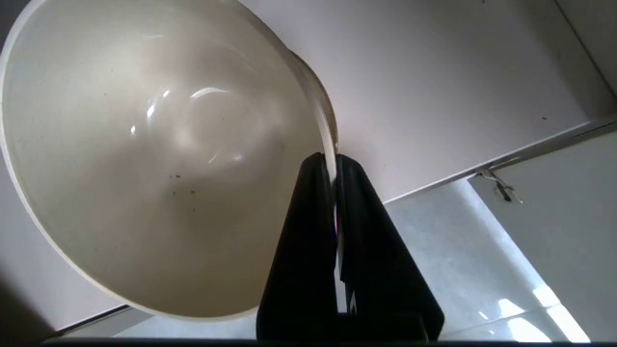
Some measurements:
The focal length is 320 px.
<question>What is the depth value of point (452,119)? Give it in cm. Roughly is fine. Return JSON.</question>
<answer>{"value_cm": 18}</answer>
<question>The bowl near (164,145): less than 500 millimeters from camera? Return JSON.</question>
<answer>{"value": true}</answer>
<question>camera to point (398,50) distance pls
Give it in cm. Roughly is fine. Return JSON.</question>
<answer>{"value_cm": 20}</answer>
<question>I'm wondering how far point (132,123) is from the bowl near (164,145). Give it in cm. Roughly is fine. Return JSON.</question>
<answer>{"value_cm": 2}</answer>
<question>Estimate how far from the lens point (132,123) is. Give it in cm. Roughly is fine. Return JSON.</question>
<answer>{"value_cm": 19}</answer>
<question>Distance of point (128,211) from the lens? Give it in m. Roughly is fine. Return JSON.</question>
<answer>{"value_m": 0.19}</answer>
